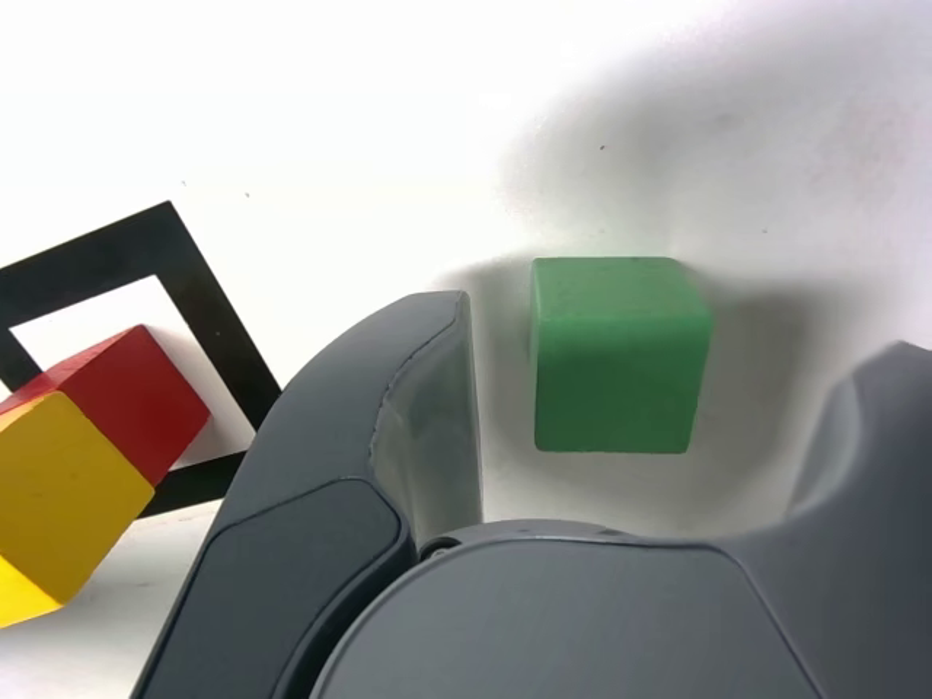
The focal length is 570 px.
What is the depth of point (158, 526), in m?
0.232
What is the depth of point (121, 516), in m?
0.155
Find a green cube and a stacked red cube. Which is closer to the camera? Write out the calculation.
Green cube: pixel (619, 354), depth ≈ 13.1 cm
Stacked red cube: pixel (118, 401), depth ≈ 16.7 cm
Depths: 13.1 < 16.7
Closer: green cube
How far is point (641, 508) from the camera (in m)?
0.209
